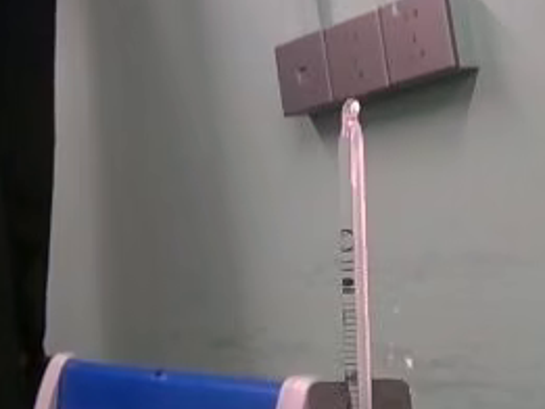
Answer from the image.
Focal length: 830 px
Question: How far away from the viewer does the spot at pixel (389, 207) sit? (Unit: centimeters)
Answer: 91

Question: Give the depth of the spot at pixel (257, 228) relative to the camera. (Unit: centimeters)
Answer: 109

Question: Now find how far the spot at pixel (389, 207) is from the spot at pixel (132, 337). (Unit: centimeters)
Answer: 60

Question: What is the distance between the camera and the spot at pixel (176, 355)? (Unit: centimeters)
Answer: 126

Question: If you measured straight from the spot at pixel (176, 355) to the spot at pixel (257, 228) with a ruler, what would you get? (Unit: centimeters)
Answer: 29

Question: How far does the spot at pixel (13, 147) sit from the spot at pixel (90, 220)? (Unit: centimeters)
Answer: 21

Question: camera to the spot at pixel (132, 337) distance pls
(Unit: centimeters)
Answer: 135

